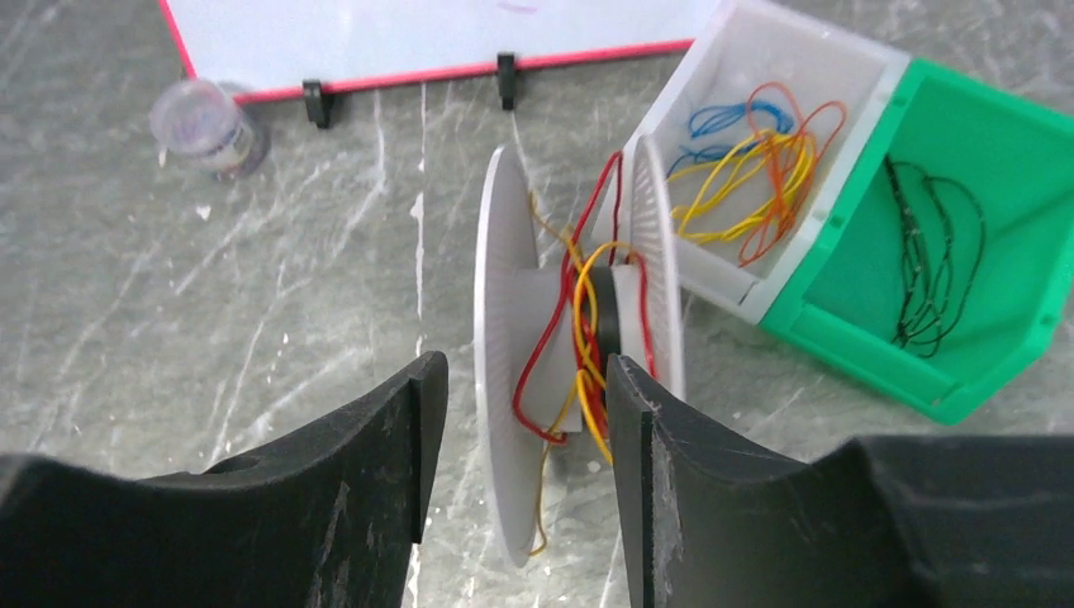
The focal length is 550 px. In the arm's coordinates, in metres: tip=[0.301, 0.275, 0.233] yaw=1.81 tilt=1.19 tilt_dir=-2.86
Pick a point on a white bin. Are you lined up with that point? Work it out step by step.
White bin: pixel (766, 43)
Where the gripper would land if lowered vertically: (558, 413)
Offset right in the image ≈ 0.134 m
Offset up in the image ≈ 0.250 m
Image right, in the arm's axes = (cos(yaw), sin(yaw)) = (cos(1.81), sin(1.81)) = (-0.237, 0.972)
Image up, in the arm's axes = (-sin(yaw), cos(yaw)) = (-0.972, -0.237)
Move = offset right · image right + offset up · image up = 0.134 · (-0.237, 0.972) + 0.250 · (-0.972, -0.237) = (-0.275, 0.071) m
Target = tip + move = (0.301, 0.275) + (-0.275, 0.071) = (0.026, 0.346) m
Length of the move = √((-0.275)² + 0.071²) = 0.284 m
Lined up (within 0.02 m)? 0.284 ≥ 0.02, so no
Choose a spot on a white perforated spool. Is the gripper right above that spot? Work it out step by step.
White perforated spool: pixel (512, 285)
Where the gripper would land if lowered vertically: (558, 413)
Offset right in the image ≈ -0.016 m
Offset up in the image ≈ 0.048 m
Image right, in the arm's axes = (cos(yaw), sin(yaw)) = (cos(1.81), sin(1.81)) = (-0.237, 0.972)
Image up, in the arm's axes = (-sin(yaw), cos(yaw)) = (-0.972, -0.237)
Move = offset right · image right + offset up · image up = -0.016 · (-0.237, 0.972) + 0.048 · (-0.972, -0.237) = (-0.043, -0.027) m
Target = tip + move = (0.301, 0.275) + (-0.043, -0.027) = (0.258, 0.248) m
Length of the move = √((-0.043)² + (-0.027)²) = 0.051 m
Lined up (within 0.02 m)? 0.051 ≥ 0.02, so no
